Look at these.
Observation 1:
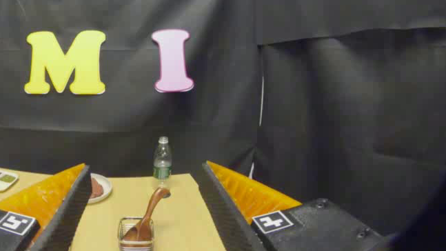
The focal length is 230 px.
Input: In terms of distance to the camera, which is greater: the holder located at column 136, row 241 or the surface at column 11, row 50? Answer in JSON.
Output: {"estimate": "surface at column 11, row 50"}
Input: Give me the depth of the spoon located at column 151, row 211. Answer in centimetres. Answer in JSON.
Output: {"estimate_cm": 46.3}
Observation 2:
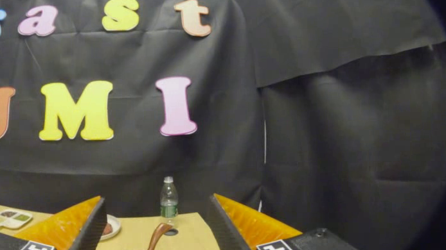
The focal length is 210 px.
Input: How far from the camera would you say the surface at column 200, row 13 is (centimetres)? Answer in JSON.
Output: {"estimate_cm": 103.3}
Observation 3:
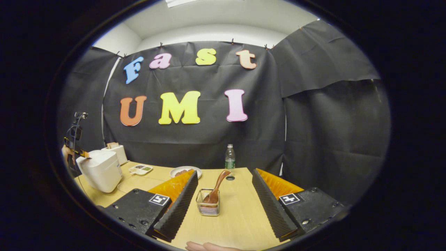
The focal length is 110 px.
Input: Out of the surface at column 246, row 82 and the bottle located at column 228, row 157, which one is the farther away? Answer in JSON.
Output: {"estimate": "surface at column 246, row 82"}
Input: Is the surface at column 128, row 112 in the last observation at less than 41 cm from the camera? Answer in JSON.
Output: {"estimate": false}
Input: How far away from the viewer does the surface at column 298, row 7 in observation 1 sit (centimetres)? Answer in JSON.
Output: {"estimate_cm": 78.5}
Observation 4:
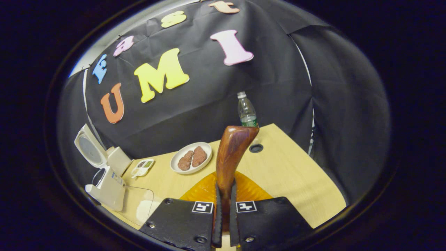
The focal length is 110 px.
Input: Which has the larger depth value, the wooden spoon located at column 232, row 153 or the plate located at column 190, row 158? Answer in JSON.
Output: {"estimate": "plate"}
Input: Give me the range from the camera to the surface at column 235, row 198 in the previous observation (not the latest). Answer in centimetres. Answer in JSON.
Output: {"estimate_cm": 39.5}
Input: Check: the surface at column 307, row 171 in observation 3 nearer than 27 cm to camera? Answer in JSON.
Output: {"estimate": false}
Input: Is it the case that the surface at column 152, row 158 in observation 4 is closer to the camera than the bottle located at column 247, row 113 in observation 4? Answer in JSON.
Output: {"estimate": false}
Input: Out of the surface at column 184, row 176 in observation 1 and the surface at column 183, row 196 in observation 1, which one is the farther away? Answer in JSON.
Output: {"estimate": "surface at column 184, row 176 in observation 1"}
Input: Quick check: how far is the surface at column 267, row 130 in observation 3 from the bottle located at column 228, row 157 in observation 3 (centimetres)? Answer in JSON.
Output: {"estimate_cm": 47.5}
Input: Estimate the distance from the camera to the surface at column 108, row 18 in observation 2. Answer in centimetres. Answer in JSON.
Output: {"estimate_cm": 80.4}
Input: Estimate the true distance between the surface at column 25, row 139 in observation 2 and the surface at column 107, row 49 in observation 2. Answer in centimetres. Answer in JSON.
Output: {"estimate_cm": 63.8}
